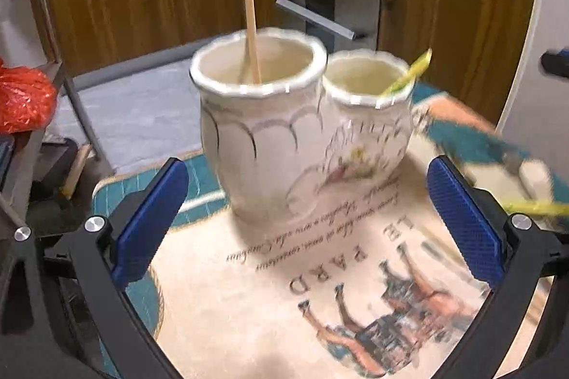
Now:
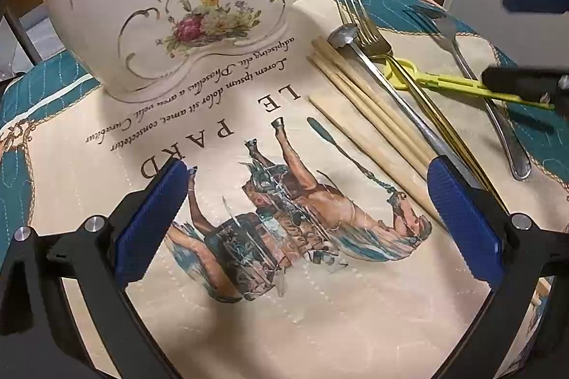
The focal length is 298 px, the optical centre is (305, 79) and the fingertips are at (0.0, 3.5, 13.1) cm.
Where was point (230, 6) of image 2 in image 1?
[370, 159]
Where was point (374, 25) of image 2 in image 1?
[461, 161]
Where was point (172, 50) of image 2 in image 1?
[318, 192]
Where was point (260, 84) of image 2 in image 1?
[382, 216]
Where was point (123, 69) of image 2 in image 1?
[281, 208]
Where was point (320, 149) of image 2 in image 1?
[434, 265]
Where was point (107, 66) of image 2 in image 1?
[267, 205]
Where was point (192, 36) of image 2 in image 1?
[334, 180]
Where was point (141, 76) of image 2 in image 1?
[291, 212]
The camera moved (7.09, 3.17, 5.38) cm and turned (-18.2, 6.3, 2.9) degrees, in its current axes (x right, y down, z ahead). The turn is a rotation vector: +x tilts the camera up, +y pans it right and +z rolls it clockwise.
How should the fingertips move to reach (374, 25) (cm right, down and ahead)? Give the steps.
In image 1: (461, 161)
Lens distortion: too large to triangulate
Estimated depth: about 24.1 cm
Right of the camera: about 5.7 cm
Down from the camera: about -4.5 cm
Offset = (right, down, depth) - fingertips = (5.7, -4.5, 24.1) - (0.0, 3.5, 13.1) = (5.7, -8.0, 11.0) cm
Between the fingers? no
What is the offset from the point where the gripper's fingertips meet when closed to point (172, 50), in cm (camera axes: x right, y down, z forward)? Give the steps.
In image 1: (318, 192)
Lens distortion: too large to triangulate
Estimated depth: about 17.1 cm
Right of the camera: about -8.2 cm
Down from the camera: about -1.8 cm
Offset = (right, down, depth) - fingertips = (-8.2, -1.8, 17.1) - (0.0, 3.5, 13.1) = (-8.2, -5.3, 4.0) cm
Between the fingers? no
